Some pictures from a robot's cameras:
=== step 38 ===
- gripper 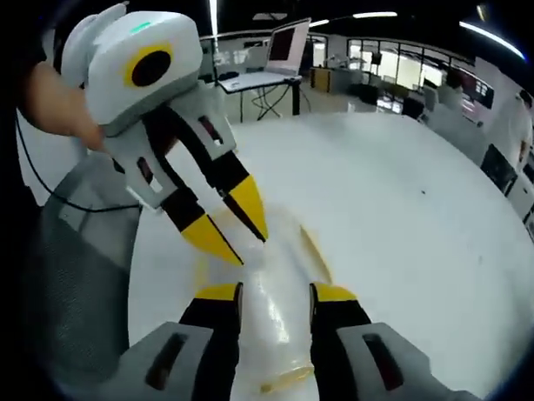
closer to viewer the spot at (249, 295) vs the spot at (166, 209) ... The spot at (166, 209)
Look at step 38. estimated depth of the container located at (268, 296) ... 19.9 centimetres
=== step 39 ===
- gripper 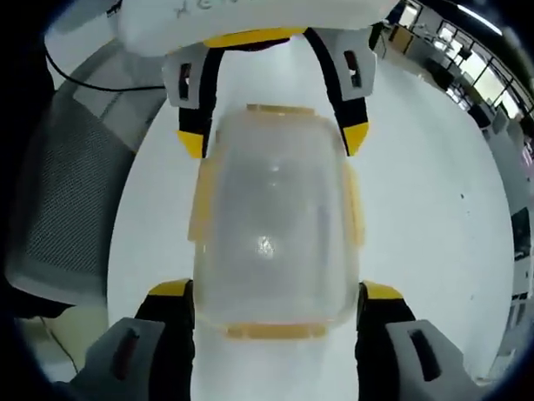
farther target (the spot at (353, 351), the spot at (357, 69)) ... The spot at (353, 351)
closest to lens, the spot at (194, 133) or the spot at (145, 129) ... The spot at (194, 133)
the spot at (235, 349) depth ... 14.0 centimetres
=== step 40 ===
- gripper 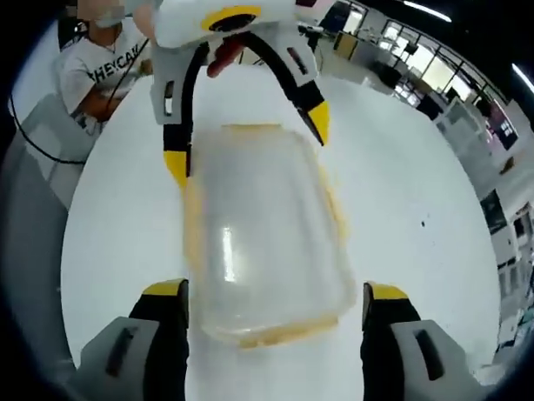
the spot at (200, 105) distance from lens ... 29.3 centimetres
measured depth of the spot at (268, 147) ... 26.0 centimetres
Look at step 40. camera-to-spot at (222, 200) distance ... 20.7 centimetres
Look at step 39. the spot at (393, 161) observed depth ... 22.5 centimetres
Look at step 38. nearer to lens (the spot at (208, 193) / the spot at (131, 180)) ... The spot at (131, 180)
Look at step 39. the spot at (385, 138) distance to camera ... 24.2 centimetres
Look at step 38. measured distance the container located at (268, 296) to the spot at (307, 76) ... 586.8 centimetres
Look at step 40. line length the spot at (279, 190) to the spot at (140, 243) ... 17.8 centimetres
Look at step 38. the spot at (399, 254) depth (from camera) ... 21.4 centimetres
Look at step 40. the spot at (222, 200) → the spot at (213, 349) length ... 16.3 centimetres
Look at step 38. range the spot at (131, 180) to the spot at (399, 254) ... 32.2 centimetres
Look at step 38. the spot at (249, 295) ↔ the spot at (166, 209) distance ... 14.9 centimetres
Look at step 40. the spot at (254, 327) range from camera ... 14.7 centimetres
